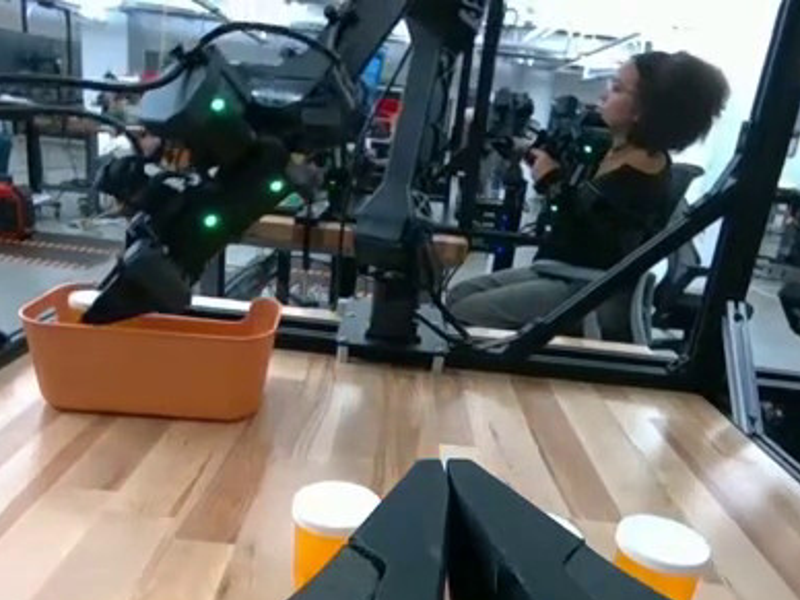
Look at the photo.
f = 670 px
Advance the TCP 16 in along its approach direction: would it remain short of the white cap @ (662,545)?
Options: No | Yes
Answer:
No
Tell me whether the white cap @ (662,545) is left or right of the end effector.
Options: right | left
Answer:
right
